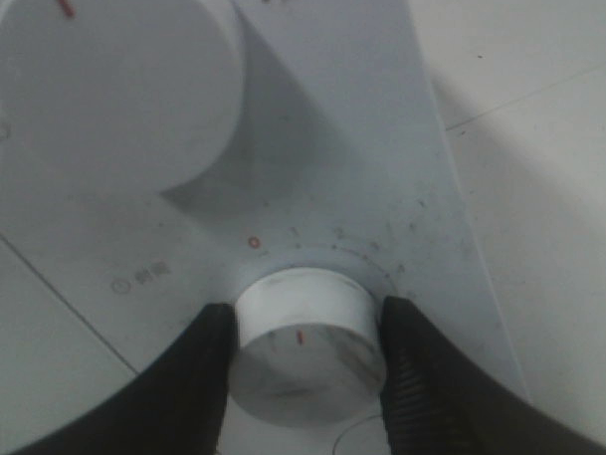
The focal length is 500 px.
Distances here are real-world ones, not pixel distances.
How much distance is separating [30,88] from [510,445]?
0.083 m

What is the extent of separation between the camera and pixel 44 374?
0.429ft

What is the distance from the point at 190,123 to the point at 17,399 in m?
0.102

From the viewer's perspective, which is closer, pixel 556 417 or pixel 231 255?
pixel 231 255

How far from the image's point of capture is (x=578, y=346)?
0.209m

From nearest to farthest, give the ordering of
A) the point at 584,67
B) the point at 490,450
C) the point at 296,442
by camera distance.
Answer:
the point at 490,450 → the point at 296,442 → the point at 584,67

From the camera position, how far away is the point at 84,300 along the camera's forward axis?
118 mm

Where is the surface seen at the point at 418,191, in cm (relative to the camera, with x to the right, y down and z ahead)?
(2.6, -0.8, 11.0)

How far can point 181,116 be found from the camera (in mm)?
78

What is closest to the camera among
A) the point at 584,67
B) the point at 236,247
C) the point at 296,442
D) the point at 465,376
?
the point at 465,376

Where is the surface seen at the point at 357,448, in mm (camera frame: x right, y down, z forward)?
(17, 69, 159)

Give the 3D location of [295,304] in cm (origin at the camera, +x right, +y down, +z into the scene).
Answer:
(-0.2, 1.7, 10.9)

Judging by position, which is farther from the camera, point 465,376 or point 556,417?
point 556,417

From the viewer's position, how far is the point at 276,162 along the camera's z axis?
102mm

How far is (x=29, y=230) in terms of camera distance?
107 mm

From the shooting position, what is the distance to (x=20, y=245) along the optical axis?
10.9 cm

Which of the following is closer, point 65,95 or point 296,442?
point 65,95

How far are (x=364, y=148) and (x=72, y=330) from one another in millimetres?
83

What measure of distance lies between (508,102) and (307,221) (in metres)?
0.325

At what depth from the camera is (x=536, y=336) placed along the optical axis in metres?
0.221

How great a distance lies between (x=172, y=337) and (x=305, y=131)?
0.209 ft

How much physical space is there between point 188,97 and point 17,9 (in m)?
0.025

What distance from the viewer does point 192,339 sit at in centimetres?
9.7
